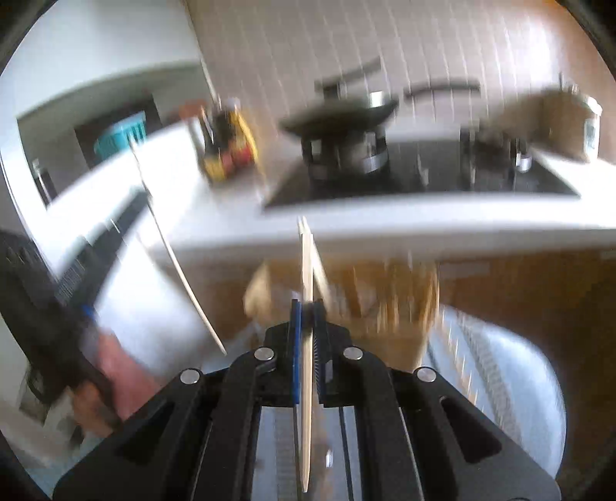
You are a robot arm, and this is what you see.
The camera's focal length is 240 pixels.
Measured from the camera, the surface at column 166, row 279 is 0.582 metres away.
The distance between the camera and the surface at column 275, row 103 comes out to 0.773 metres.
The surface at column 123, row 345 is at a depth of 0.419 metres.
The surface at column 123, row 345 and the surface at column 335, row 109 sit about 0.724 metres from each other.
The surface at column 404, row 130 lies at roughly 0.711 metres from the camera.
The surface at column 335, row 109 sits 0.406 metres from the camera.
